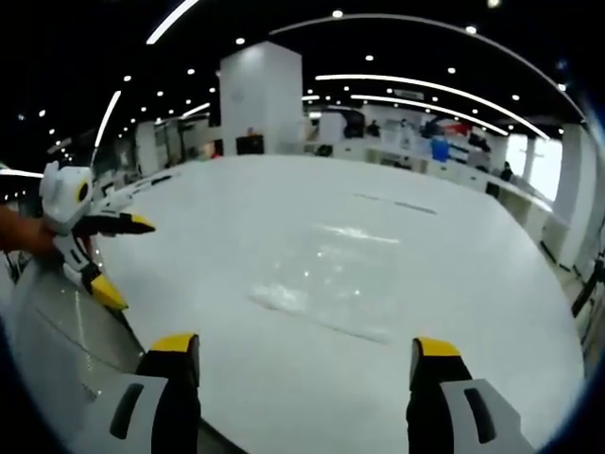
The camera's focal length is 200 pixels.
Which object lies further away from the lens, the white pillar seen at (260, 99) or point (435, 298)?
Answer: The white pillar seen at (260, 99).
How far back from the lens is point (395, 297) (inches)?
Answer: Approx. 9.0 inches.
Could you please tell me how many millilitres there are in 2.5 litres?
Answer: There are 2,500 millilitres in 2.5 litres.
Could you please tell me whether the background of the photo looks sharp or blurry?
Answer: The background looks rather blurry, with little fine detail visible.
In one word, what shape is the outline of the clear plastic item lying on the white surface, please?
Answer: Rectangular
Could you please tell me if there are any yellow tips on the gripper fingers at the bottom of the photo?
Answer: Yes, the gripper fingers at the bottom have yellow tips.
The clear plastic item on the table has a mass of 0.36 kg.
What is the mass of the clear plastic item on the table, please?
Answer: 0.36 kg
